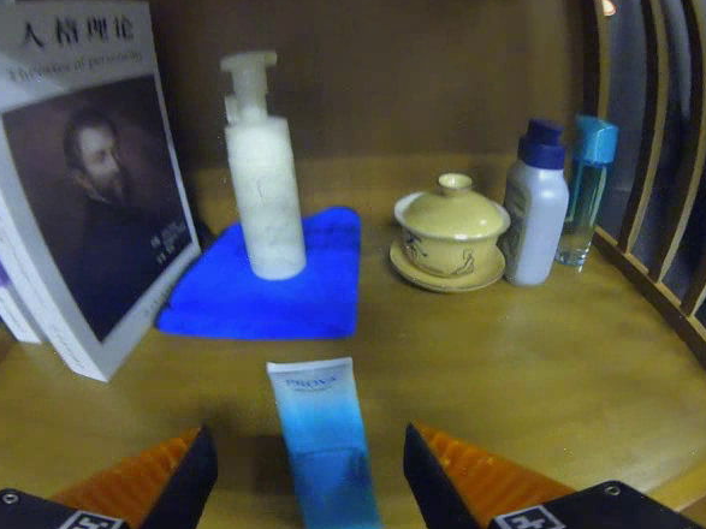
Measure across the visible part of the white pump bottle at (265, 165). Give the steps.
True size ≈ 4.1 cm
Edge pixels: (230, 171), (293, 161)
Size in pixels = √((293 − 230)² + (171 − 161)²) = 64 px
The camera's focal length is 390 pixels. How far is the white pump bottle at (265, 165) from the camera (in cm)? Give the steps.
Distance from the camera = focal length × true size ÷ size in pixels = 390 × 4.1 ÷ 64 = 25.0 cm
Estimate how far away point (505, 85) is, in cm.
28.3
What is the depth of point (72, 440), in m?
0.182
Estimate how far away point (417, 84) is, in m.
0.293
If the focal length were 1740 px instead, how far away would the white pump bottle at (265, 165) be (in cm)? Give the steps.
Distance from the camera = focal length × true size ÷ size in pixels = 1740 × 4.1 ÷ 64 = 111.5 cm
